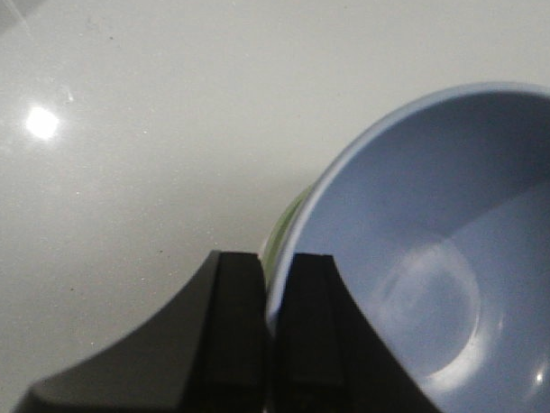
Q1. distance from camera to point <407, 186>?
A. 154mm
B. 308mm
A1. A.

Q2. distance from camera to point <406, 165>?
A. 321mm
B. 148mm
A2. B.

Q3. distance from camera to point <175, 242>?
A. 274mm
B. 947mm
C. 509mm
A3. A.

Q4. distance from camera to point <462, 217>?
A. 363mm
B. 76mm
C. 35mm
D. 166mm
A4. D.

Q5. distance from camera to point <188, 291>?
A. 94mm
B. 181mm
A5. A.

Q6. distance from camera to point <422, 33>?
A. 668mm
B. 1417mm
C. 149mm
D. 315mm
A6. D.

